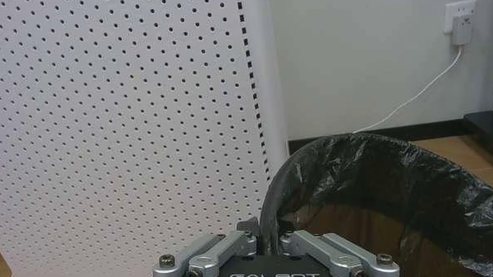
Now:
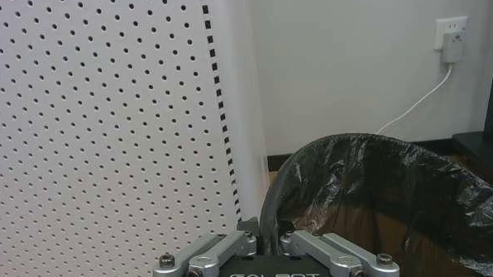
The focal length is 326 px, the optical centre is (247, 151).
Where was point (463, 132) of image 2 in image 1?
[474, 112]
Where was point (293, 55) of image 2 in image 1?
[307, 45]
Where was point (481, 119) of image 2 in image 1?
[491, 99]
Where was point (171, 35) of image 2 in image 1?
[212, 30]
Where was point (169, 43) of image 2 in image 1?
[211, 37]
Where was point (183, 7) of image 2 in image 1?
[221, 6]
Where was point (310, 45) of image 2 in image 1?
[323, 35]
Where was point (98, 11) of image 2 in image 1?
[151, 12]
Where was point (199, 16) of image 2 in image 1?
[236, 12]
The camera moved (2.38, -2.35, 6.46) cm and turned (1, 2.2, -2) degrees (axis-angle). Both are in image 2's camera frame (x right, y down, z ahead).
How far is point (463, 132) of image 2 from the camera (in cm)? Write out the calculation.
In image 1: (474, 112)
Lens distortion: small
Corrected for the turn = (474, 112) rotated by (-1, -2.2, 2) degrees = (457, 126)
Shift in x = 457 − 463 = -6 px, too small to triangulate
Estimated depth ≈ 100.0 cm
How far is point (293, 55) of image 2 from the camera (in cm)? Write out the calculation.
In image 1: (307, 45)
Lens distortion: small
Corrected for the turn = (307, 45) rotated by (-1, -2.2, 2) degrees = (297, 54)
Shift in x = 297 − 293 = 4 px, too small to triangulate
Estimated depth ≈ 96.6 cm
